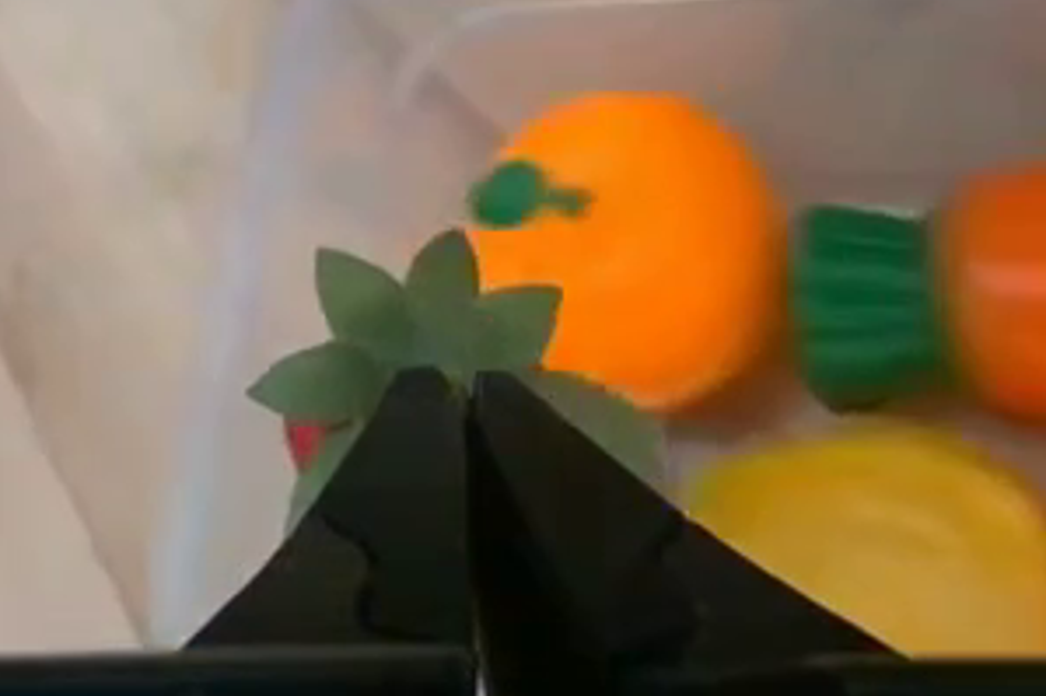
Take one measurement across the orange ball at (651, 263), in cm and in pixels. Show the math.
Real size ≈ 5.1 cm
Opposite edges: (535, 121), (739, 370)
Apparent size = √((739 − 535)² + (370 − 121)²) = 322 px
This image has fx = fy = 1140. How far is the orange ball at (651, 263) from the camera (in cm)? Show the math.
Depth = focal length × real size ÷ apparent size = 1140 × 5.1 ÷ 322 = 18.1 cm
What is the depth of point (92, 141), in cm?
32.1
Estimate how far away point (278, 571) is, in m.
0.067
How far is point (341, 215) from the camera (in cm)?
19.0
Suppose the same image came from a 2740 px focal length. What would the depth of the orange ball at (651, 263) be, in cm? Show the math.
Depth = focal length × real size ÷ apparent size = 2740 × 5.1 ÷ 322 = 43.4 cm
